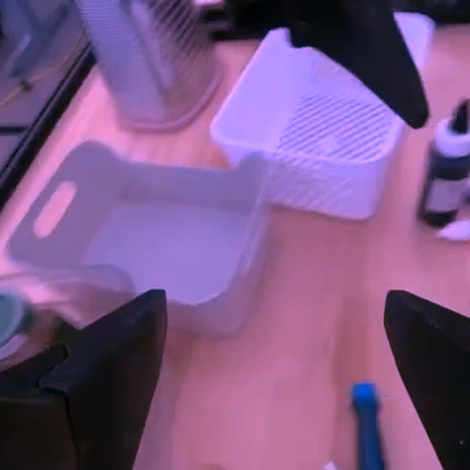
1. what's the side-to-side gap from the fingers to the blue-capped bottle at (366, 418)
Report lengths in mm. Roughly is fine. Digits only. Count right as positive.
71
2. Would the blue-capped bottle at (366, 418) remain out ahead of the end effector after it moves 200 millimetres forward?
No
